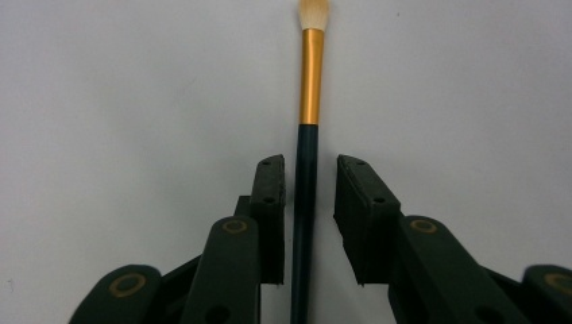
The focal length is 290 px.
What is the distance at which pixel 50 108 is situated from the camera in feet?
0.387

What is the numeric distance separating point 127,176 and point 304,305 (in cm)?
8.5

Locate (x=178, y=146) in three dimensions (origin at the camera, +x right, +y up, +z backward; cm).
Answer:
(-4.2, 0.6, -11.5)

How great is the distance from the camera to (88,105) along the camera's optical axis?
117 millimetres

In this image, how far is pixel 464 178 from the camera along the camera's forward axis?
11.0 centimetres

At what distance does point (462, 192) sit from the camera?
0.110 meters

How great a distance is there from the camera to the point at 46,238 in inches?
4.63

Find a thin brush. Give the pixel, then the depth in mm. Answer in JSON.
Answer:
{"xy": [310, 74], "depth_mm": 107}

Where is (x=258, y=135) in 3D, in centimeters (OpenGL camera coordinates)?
(-1.1, 1.0, -11.4)

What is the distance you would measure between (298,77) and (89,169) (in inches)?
3.59

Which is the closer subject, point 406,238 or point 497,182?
point 406,238

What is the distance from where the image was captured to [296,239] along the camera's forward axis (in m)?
0.109

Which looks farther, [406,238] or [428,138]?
[428,138]

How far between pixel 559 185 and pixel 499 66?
49mm

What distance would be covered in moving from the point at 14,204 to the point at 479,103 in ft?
0.617

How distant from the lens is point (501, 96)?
0.110 metres

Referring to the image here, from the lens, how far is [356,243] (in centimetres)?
7.7
